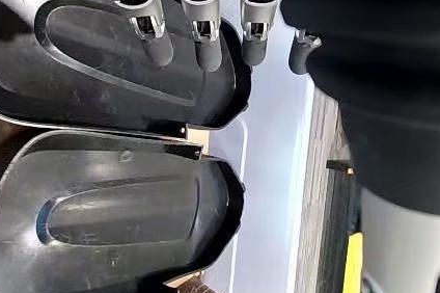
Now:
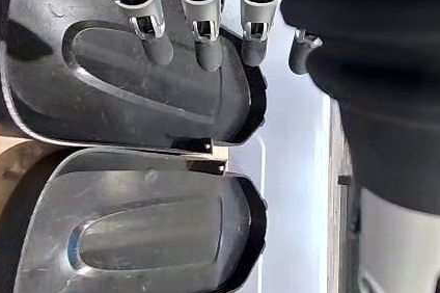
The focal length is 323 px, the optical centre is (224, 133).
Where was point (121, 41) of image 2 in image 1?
[99, 20]
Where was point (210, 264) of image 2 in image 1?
[182, 242]
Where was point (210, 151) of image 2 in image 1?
[185, 136]
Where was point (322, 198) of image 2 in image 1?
[297, 186]
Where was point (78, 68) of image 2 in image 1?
[51, 46]
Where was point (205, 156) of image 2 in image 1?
[181, 140]
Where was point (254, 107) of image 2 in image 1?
[239, 91]
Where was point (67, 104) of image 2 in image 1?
[39, 82]
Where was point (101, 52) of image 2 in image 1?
[76, 31]
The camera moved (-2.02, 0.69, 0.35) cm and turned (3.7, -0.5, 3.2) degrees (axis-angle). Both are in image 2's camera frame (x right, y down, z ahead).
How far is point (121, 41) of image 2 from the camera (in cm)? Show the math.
Same point in image 1: (99, 20)
Lens distortion: small
Corrected for the turn = (99, 20) rotated by (-3.7, 0.5, -3.2) degrees = (99, 50)
Shift in x = 99 - 121 = -22 px
Pixels from centre = 99 - 224 = -125 px
Depth = (focal length × move right - pixels from centre × move ahead) / shift = (323 × (-2.02) - (-125) × 0.35) / (-22) = (-652.46 - (-43.75)) / (-22) = -608.71 / (-22) = 27.7 cm
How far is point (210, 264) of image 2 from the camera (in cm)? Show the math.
Same point in image 1: (182, 242)
Lens distortion: small
Corrected for the turn = (182, 242) rotated by (-3.7, 0.5, -3.2) degrees = (191, 268)
Shift in x = 191 - 210 = -19 px
Pixels from centre = 191 - 224 = -33 px
Depth = (focal length × move right - pixels from centre × move ahead) / shift = (323 × (-2.02) - (-33) × 0.35) / (-19) = (-652.46 - (-11.55)) / (-19) = -640.91 / (-19) = 33.7 cm
